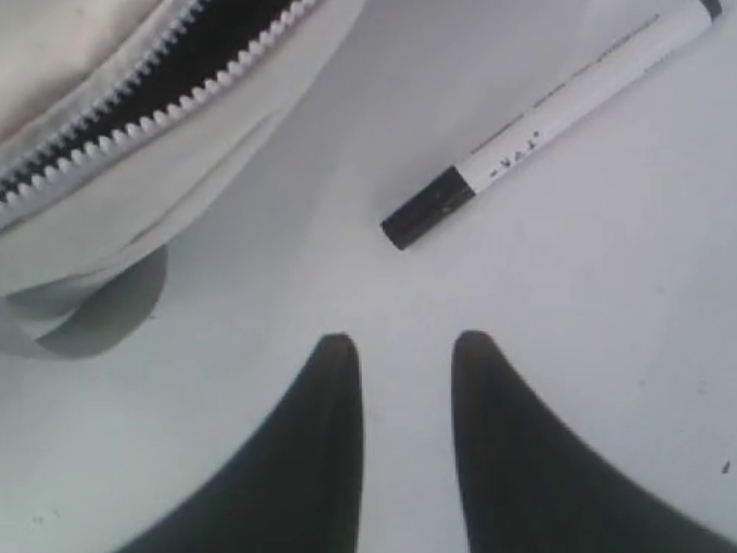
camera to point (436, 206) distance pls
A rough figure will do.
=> That's 26 centimeters.
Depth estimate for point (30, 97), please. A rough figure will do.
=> I'd estimate 16 centimeters.
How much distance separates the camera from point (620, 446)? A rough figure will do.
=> 26 centimeters.
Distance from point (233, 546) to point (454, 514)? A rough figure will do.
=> I get 22 centimeters.
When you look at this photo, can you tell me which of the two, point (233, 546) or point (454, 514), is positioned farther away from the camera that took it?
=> It's point (454, 514).
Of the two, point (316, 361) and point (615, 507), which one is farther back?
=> Point (316, 361) lies farther out.
